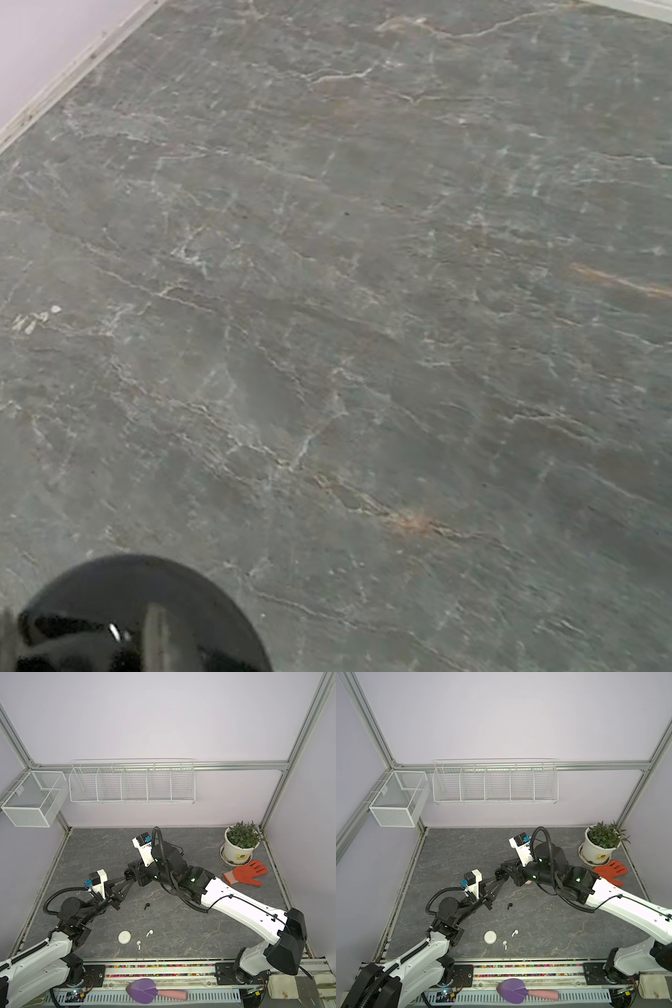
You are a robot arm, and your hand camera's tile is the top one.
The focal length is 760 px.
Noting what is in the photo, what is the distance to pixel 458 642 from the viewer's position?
1.332 ft

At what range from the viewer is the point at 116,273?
52.0cm

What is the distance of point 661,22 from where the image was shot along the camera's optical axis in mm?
586

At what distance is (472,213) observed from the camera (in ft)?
1.71

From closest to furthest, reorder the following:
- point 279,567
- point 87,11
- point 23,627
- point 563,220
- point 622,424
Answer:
point 23,627
point 279,567
point 622,424
point 563,220
point 87,11

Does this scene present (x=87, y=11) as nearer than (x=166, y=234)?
No

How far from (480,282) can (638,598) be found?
0.541ft

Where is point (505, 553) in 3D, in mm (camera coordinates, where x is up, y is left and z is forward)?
(-92, -69, 424)

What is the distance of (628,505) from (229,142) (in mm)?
319

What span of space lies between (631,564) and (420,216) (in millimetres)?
208

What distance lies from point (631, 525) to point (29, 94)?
1.736 ft

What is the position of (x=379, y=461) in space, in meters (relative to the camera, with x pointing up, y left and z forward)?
(-0.060, -0.016, 0.448)

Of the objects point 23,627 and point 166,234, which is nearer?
point 23,627

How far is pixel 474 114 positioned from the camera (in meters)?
0.56

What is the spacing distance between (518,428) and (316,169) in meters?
0.20

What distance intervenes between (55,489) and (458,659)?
221mm

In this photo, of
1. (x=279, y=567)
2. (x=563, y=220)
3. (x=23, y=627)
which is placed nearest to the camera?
(x=23, y=627)

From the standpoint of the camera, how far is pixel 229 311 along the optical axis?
49.8 centimetres

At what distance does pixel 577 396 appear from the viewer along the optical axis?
46.2 centimetres

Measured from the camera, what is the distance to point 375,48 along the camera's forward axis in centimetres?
60.4

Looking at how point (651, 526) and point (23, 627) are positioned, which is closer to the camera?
point (23, 627)

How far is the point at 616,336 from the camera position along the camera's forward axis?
47.7 cm

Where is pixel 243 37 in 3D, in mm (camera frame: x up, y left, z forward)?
(236, 75, 629)
